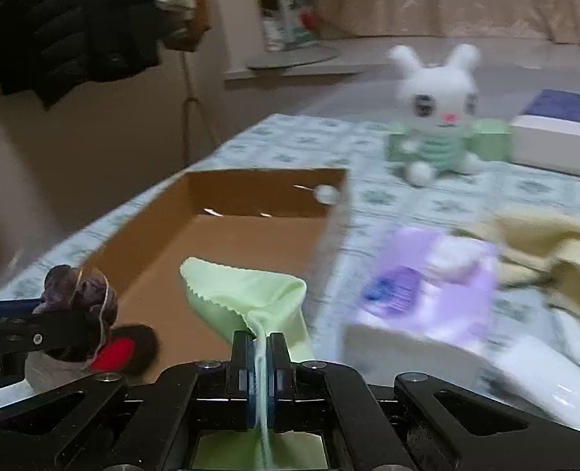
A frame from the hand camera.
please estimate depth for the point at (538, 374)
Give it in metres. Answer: 0.264 metres or so.
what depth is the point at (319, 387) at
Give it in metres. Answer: That's 0.095 metres.
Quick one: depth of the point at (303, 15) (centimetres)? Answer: Depth: 210.6 centimetres.
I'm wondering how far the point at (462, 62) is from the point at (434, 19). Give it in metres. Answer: Approximately 1.672 metres.
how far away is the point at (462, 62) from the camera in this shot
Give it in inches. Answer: 21.3 inches.
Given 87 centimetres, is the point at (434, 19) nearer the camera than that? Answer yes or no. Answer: no
